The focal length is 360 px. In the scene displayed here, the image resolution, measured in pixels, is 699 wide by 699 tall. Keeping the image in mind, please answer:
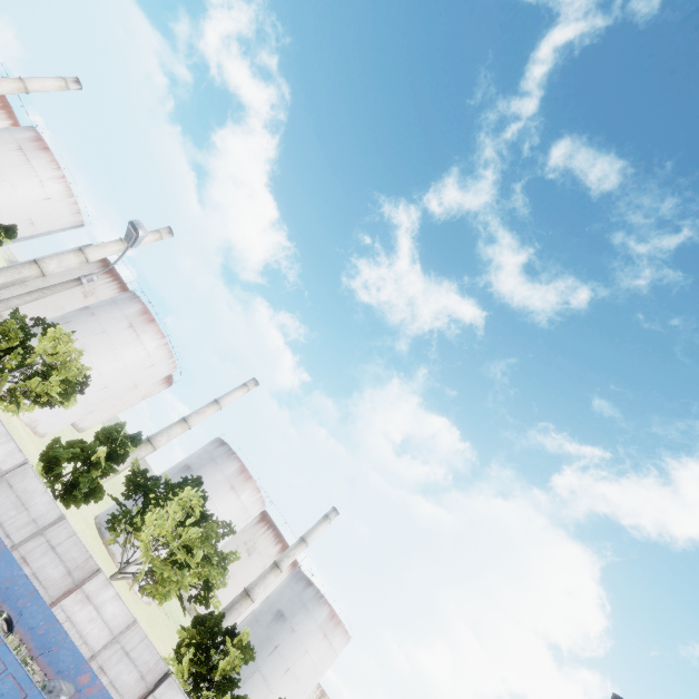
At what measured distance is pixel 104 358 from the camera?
143 ft

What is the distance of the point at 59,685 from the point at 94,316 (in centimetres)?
4180

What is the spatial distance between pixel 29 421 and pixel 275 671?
4347 cm

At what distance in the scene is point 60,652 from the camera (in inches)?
539

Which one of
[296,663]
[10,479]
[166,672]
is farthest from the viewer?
[296,663]

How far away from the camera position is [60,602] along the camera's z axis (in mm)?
15921

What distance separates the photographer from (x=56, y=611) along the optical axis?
622 inches

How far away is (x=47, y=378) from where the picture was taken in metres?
20.4

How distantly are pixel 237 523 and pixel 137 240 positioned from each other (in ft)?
159

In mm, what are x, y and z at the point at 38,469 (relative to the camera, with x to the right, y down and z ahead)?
(-16961, 6512, 19308)

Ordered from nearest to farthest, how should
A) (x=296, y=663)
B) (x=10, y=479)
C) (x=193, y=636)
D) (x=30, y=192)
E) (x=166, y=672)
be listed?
(x=10, y=479) < (x=166, y=672) < (x=193, y=636) < (x=30, y=192) < (x=296, y=663)

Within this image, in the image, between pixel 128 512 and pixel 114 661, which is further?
pixel 128 512

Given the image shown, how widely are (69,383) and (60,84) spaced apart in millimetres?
52615

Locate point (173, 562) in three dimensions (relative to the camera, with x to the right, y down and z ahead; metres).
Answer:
(-9.94, 11.96, 19.97)

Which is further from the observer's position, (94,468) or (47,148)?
(47,148)

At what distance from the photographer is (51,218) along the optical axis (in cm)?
4762

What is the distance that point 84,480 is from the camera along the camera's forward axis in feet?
69.5

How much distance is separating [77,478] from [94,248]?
35347mm

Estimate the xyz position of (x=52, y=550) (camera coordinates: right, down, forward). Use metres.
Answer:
(-13.43, 9.08, 16.05)

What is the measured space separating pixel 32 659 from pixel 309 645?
47.9 meters

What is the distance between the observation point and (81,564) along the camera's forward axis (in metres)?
16.4

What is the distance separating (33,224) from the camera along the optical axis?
4668cm
